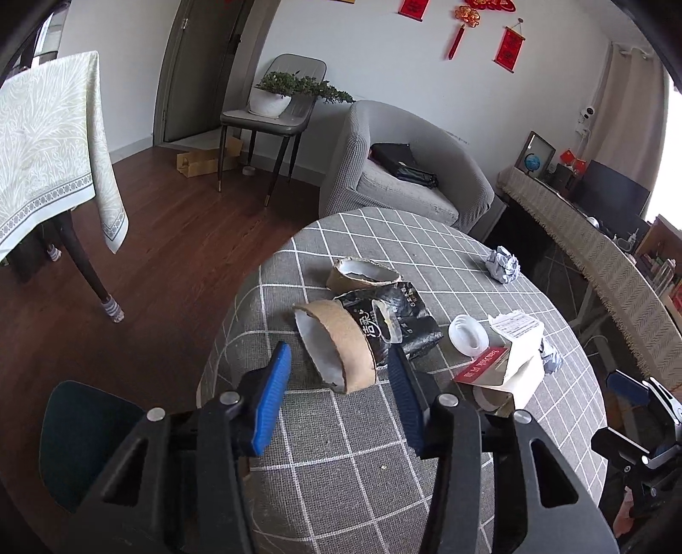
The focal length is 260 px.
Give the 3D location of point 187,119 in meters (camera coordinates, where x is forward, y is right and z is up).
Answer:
(1.752, -1.378, 1.482)

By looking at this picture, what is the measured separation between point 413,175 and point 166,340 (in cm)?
117.7

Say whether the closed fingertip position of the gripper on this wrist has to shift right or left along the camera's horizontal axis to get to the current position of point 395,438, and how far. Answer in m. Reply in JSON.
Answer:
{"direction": "right", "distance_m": 0.033}

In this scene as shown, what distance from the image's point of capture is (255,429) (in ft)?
0.213

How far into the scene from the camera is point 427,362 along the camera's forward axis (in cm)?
18.0

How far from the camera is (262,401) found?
0.075 meters

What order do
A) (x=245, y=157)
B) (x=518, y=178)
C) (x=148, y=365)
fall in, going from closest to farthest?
(x=148, y=365), (x=518, y=178), (x=245, y=157)

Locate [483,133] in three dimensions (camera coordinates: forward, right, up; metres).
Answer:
(1.245, 0.892, 0.922)

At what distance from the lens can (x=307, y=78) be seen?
42.85 inches

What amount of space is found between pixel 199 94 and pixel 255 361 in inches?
104.44

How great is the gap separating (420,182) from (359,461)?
1229mm

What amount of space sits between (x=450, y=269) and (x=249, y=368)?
10.02 inches

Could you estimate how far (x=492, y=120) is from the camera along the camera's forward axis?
1178 millimetres

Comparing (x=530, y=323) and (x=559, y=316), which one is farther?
(x=559, y=316)

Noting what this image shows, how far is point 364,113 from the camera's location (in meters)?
0.960

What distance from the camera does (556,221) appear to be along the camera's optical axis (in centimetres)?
88.0

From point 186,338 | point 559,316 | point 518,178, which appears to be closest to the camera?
point 559,316

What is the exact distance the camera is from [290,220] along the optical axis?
1.243 m

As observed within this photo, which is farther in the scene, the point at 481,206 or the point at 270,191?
the point at 270,191

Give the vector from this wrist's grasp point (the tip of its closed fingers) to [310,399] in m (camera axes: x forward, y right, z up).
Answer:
(0.004, -0.015, -0.030)

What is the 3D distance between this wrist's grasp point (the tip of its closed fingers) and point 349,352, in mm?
6

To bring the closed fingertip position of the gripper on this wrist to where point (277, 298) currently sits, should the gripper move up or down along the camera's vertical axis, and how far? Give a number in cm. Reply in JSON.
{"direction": "up", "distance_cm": 2.4}

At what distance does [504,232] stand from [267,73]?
1.724m

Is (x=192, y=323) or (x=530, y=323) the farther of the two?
(x=192, y=323)

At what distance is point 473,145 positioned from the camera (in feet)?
4.306

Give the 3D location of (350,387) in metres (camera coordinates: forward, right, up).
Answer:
(0.126, 0.006, -0.054)

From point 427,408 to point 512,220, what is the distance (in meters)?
1.636
